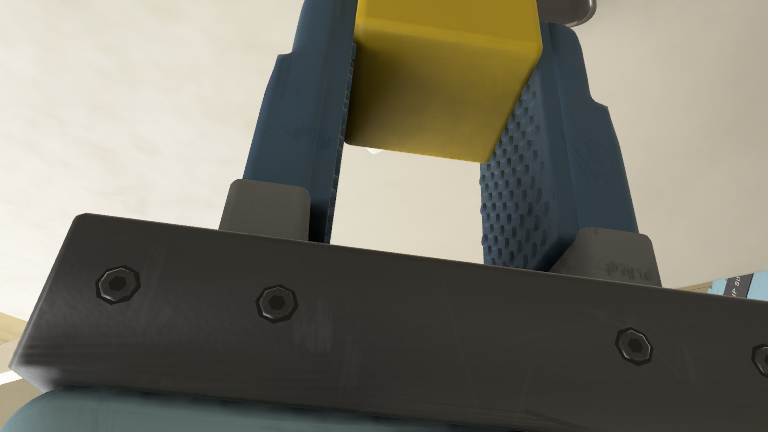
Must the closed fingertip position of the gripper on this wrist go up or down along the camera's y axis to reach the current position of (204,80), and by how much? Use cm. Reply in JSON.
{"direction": "up", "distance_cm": 4.9}

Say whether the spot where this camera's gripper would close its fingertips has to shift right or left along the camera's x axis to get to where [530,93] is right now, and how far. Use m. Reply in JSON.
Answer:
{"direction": "right", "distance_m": 0.018}

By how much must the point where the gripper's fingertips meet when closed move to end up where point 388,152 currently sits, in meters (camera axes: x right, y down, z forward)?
(-0.007, -0.011, 0.251)

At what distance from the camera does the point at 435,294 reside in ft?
0.222

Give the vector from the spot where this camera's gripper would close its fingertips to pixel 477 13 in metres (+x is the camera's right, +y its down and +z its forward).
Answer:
(0.008, -0.005, -0.023)

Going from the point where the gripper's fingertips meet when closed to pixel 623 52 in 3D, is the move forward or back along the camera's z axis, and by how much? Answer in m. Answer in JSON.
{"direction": "forward", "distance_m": 0.169}

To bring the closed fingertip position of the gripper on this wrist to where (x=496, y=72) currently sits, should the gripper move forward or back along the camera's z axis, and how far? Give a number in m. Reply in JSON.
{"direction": "back", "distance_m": 0.021}

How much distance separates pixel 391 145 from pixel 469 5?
0.035 meters

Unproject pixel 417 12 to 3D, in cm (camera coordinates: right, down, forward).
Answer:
(0.6, -3.7, 10.1)

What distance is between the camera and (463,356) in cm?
6.4

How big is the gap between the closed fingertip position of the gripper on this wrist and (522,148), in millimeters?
32

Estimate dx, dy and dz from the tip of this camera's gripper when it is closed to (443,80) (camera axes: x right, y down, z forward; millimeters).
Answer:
(2, 6, -19)

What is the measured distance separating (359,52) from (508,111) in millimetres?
33

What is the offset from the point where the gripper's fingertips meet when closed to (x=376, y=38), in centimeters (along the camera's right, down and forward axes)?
(-1.1, 0.0, -2.6)

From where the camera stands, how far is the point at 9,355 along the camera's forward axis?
1197 millimetres

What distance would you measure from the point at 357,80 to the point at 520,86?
0.105ft

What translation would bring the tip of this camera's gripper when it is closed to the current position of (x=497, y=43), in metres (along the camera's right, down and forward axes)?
(0.011, 0.001, -0.026)

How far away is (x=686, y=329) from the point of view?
0.070 m

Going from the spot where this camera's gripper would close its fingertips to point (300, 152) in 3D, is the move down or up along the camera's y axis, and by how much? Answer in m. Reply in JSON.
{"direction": "down", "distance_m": 0.023}

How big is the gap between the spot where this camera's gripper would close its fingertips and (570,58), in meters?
0.033
